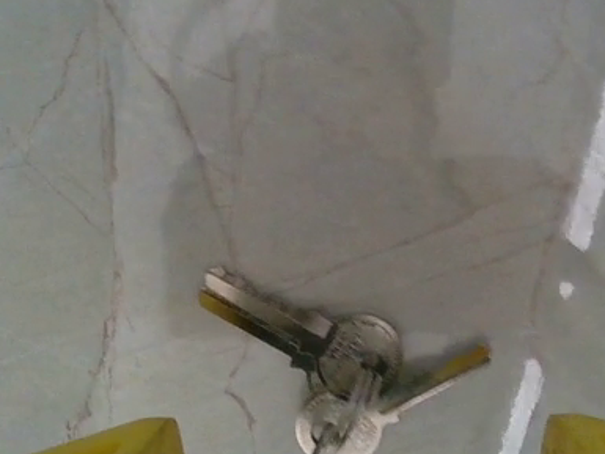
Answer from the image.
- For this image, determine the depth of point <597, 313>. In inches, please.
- 4.4 inches
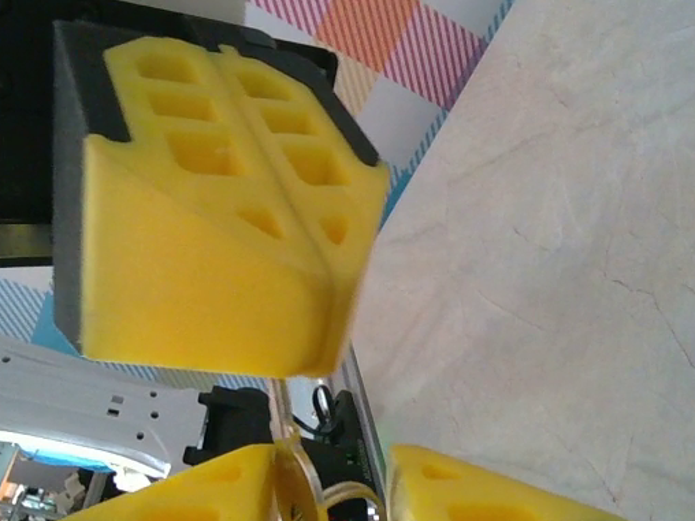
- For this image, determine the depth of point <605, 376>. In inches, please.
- 11.3 inches
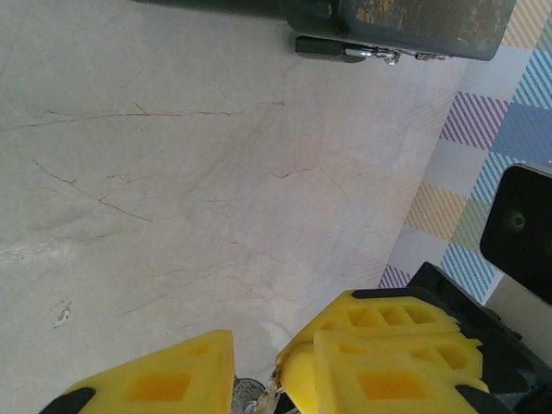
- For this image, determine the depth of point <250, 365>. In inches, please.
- 13.1 inches
